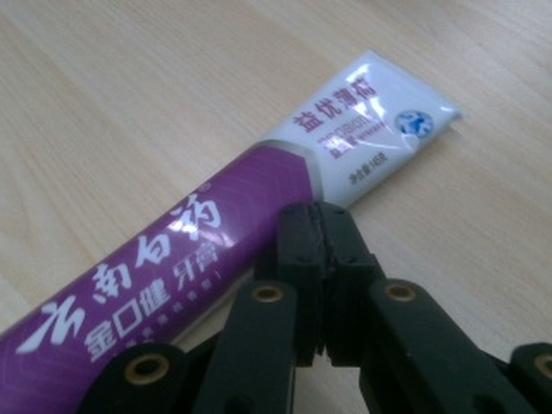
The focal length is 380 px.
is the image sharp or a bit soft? A bit soft and grainy
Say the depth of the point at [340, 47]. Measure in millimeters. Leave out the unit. 162
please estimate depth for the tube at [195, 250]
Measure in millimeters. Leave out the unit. 91
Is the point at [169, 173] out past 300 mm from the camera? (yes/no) No
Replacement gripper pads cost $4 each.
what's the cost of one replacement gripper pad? One replacement pad costs $4.
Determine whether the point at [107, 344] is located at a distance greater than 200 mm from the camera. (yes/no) No
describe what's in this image A purple and white tube with Chinese text lies on a light wood-grain surface, with a black gripper in front of it.
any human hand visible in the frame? No, none visible
